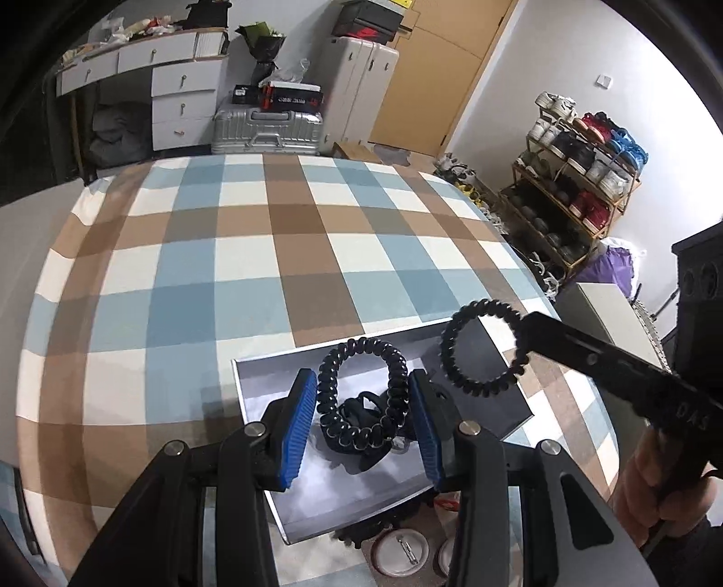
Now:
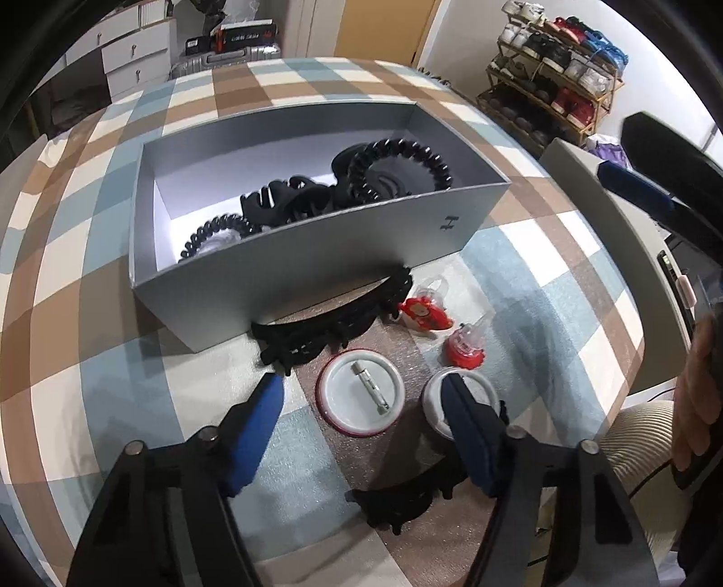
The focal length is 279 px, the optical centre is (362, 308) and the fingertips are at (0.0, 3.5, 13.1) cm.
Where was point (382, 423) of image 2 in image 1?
[412, 571]
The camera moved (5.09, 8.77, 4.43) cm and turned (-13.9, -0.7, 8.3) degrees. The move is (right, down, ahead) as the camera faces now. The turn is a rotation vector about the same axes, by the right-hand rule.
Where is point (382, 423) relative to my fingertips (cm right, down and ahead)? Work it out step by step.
Match in image 1: (412, 571)
Lens distortion: too large to triangulate
Depth by eye: about 12.1 cm
Right of the camera: about 0.9 cm
Down from the camera: about 5.3 cm
Offset = (right, down, depth) - fingertips = (0.9, 5.3, 12.1) - (0.0, 3.5, 13.1) = (0.9, 1.8, -1.0) cm
If I closed now, would that point be between the fingertips? maybe
